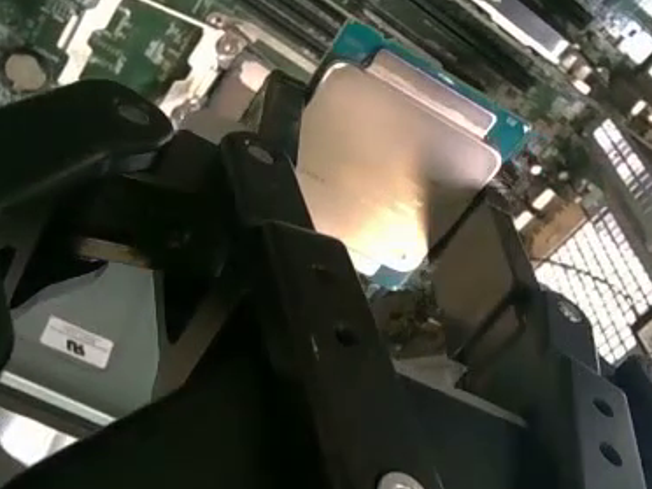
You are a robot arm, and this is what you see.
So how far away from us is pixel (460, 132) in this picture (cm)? 13.7 cm from the camera.
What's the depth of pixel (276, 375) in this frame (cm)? The camera is 7.8 cm from pixel (276, 375).
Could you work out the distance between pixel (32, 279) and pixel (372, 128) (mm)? Best guess: 70 mm.
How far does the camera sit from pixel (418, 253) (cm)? Roughly 15.5 cm from the viewpoint.
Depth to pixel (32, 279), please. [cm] It's about 9.6 cm away.
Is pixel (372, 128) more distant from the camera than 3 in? Yep.
